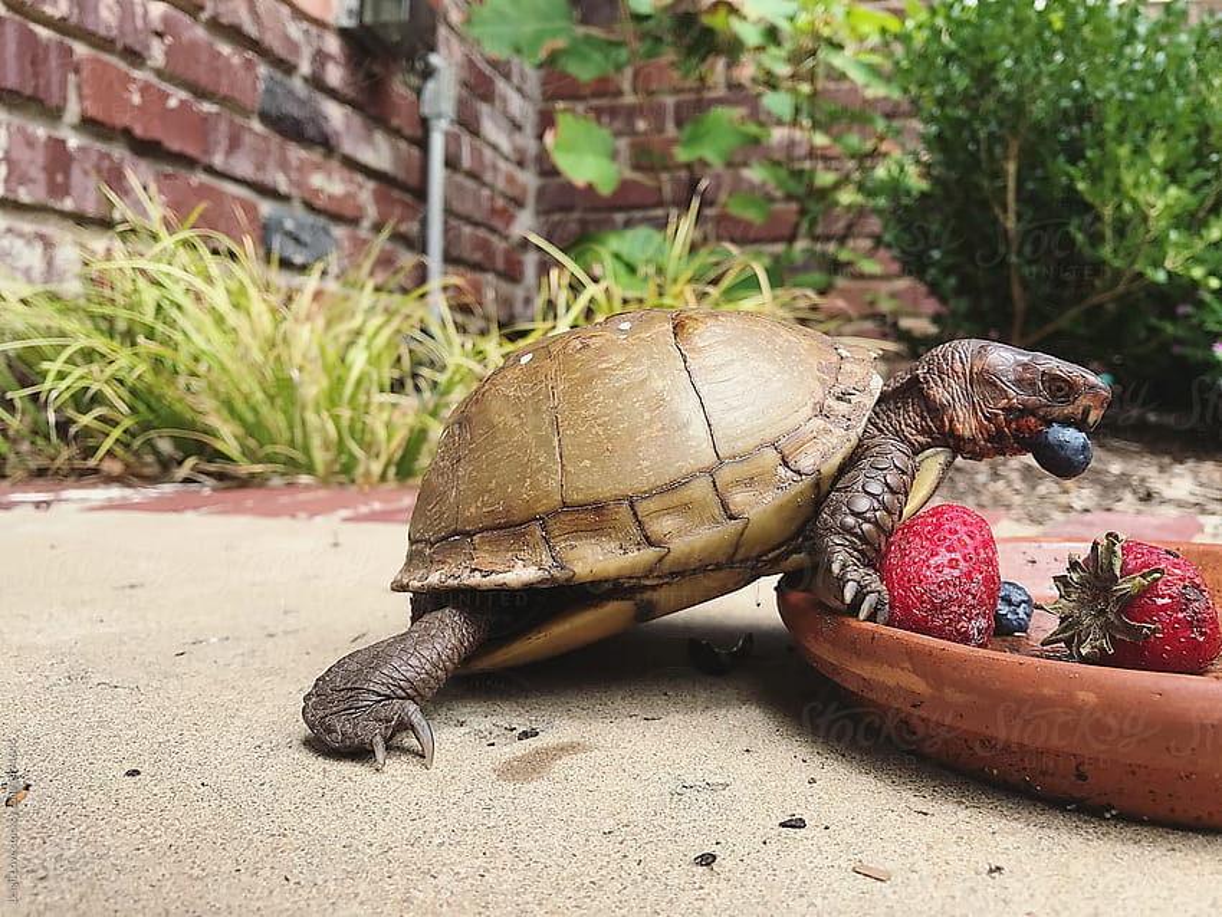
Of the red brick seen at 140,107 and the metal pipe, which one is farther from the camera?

the metal pipe

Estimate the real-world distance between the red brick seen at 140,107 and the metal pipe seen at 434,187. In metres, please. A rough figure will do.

0.4 metres

